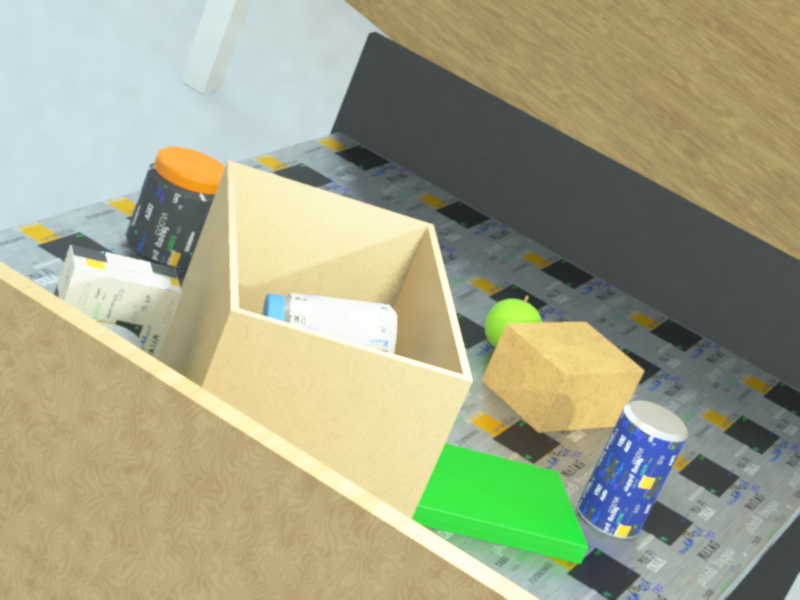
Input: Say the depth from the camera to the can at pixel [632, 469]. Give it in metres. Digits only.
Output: 1.85
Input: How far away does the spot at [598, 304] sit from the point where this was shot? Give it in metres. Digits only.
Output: 2.40
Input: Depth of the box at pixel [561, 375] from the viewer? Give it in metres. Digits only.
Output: 2.00
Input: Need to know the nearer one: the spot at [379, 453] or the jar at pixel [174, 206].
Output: spot at [379, 453]
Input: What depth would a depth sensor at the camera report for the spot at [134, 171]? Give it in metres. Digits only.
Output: 4.39
